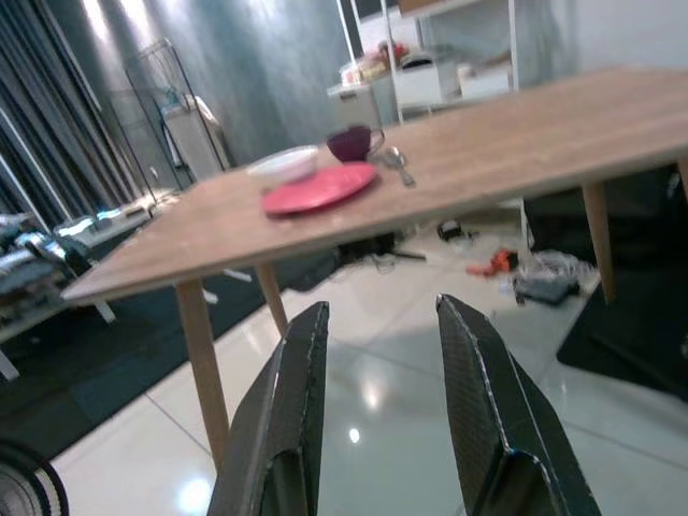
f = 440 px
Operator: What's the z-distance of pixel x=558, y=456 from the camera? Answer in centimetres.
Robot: That's 6.5 centimetres.
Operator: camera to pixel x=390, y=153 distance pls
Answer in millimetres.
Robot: Its depth is about 829 millimetres.
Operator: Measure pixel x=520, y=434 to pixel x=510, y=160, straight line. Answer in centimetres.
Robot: About 66.9 centimetres, straight-line.
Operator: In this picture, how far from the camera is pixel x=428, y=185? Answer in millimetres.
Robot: Depth: 682 millimetres.
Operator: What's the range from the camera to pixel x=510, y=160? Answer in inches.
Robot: I'd say 26.5 inches.
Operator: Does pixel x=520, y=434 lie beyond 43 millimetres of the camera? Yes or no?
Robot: Yes
